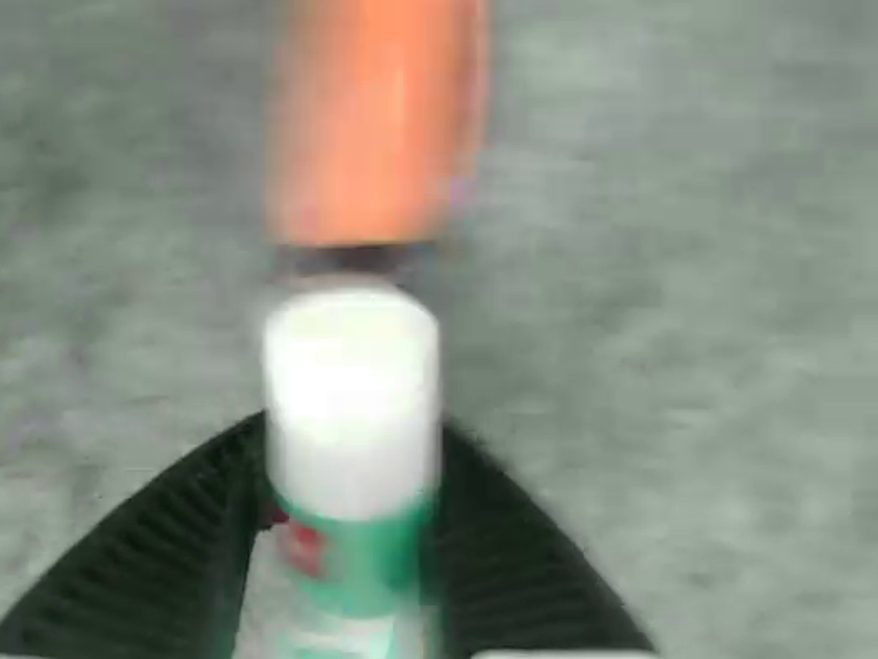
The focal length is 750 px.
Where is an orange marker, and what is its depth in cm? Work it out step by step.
Pixel: (385, 86)
Edges: (287, 69), (483, 89)
Size in pixels = sqrt((483 - 287)^2 + (89 - 69)^2) = 197 px
Real size ≈ 2.7 cm
Depth = focal length * real size / size in pixels = 750 * 2.7 / 197 = 10.3 cm
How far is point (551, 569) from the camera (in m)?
0.092
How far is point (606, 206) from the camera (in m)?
0.111
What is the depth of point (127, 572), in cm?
9.0
